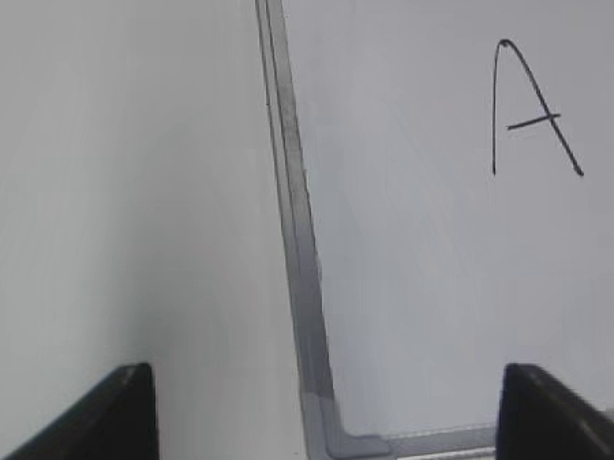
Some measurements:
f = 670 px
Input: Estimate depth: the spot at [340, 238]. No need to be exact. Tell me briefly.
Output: Looks like 16 inches.
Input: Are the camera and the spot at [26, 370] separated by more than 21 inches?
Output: no
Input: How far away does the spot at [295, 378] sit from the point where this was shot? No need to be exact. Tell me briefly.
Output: Around 15 inches.
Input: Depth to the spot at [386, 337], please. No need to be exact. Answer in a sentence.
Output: The depth is 15 inches.
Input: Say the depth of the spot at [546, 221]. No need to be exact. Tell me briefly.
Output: 16 inches from the camera.
